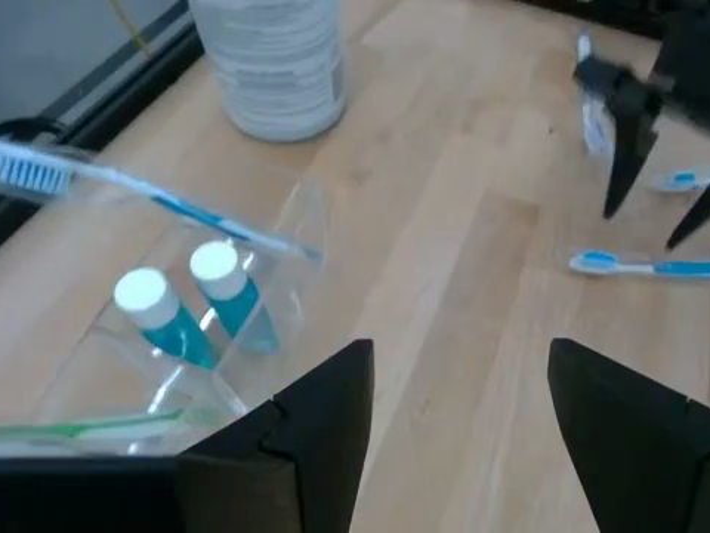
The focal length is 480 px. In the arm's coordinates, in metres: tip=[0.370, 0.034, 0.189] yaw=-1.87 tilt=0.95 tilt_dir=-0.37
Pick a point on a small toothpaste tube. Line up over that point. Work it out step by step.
Small toothpaste tube: pixel (150, 304)
Where the gripper would land: (402, 497)
Gap right in the picture: about -0.121 m
Gap up in the picture: about 0.061 m
Picture right, in the arm's axes = (cos(yaw), sin(yaw)) = (cos(-1.87), sin(-1.87)) = (-0.295, -0.956)
Picture up, in the arm's axes = (-sin(yaw), cos(yaw)) = (0.956, -0.295)
Move = gap right * picture right + gap up * picture up = -0.121 * (-0.295, -0.956) + 0.061 * (0.956, -0.295) = (0.094, 0.098) m
Goal = tip + move = (0.370, 0.034) + (0.094, 0.098) = (0.464, 0.132) m
Distance to move = sqrt(0.094^2 + 0.098^2) = 0.136 m
Already lined up (within 0.02 m)? 0.136 >= 0.02, so no
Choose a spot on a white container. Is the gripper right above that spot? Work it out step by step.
White container: pixel (271, 39)
Where the gripper would land: (402, 497)
Gap right in the picture: about -0.101 m
Gap up in the picture: about 0.262 m
Picture right, in the arm's axes = (cos(yaw), sin(yaw)) = (cos(-1.87), sin(-1.87)) = (-0.295, -0.956)
Picture up, in the arm's axes = (-sin(yaw), cos(yaw)) = (0.956, -0.295)
Move = gap right * picture right + gap up * picture up = -0.101 * (-0.295, -0.956) + 0.262 * (0.956, -0.295) = (0.280, 0.019) m
Goal = tip + move = (0.370, 0.034) + (0.280, 0.019) = (0.650, 0.053) m
Distance to move = sqrt(0.280^2 + 0.019^2) = 0.281 m
Lined up (within 0.02 m)? 0.281 >= 0.02, so no
